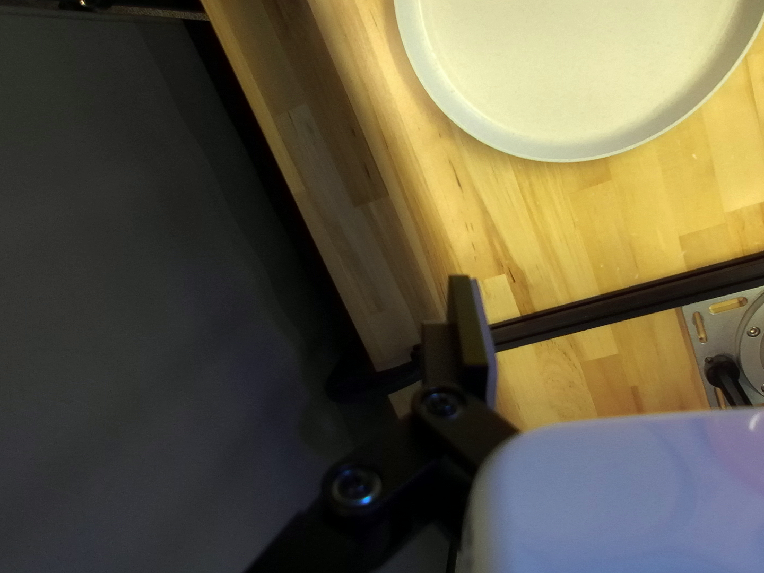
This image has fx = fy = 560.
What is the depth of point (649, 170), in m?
0.43
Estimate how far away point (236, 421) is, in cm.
50.8
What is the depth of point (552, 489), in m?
0.07
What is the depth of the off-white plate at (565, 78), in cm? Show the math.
Physical size ≈ 21.4 cm
Opposite edges: (420, 80), (723, 80)
Size in pixels = 723 − 420 = 303 px
Distance = focal length × physical size / size in pixels = 560 × 21.4 / 303 = 39.6 cm
